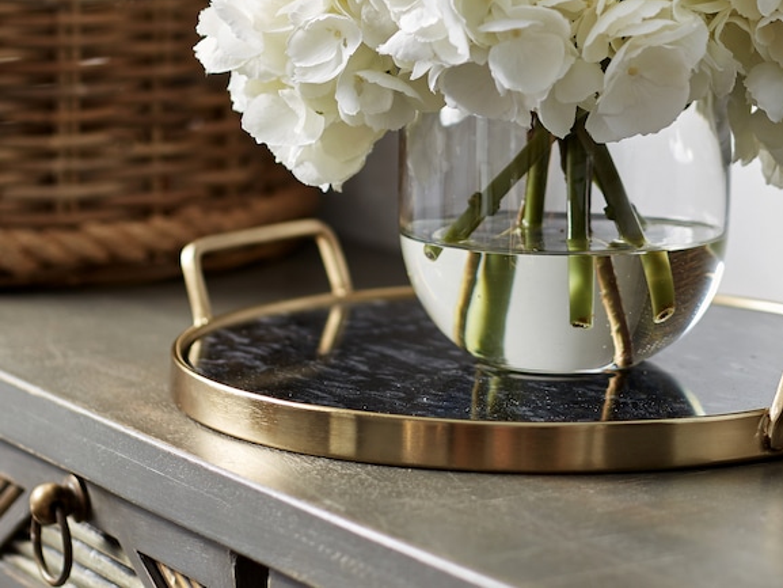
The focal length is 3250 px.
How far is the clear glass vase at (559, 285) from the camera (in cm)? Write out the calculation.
Opposite edges: (399, 236), (727, 236)
Physical span ≈ 14.7 cm
Span in pixels = 727 − 399 = 328 px
Depth = focal length × physical span ÷ span in pixels = 3250 × 14.7 ÷ 328 = 145.7 cm
